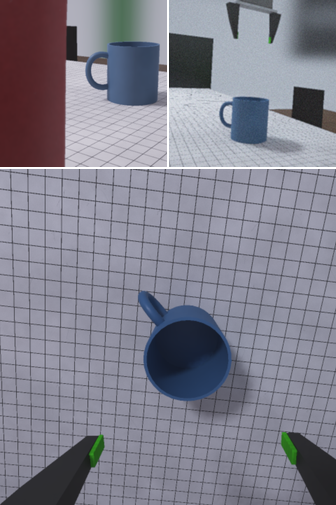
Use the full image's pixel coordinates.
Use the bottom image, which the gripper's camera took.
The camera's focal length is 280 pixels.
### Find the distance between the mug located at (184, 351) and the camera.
Depth: 35.1 centimetres.

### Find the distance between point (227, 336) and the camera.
Depth: 34.7 centimetres.

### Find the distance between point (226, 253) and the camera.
Depth: 32.4 centimetres.

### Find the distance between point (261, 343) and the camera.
Depth: 34.7 centimetres.

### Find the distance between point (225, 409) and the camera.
Depth: 37.1 centimetres.

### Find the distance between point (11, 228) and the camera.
Depth: 33.3 centimetres.

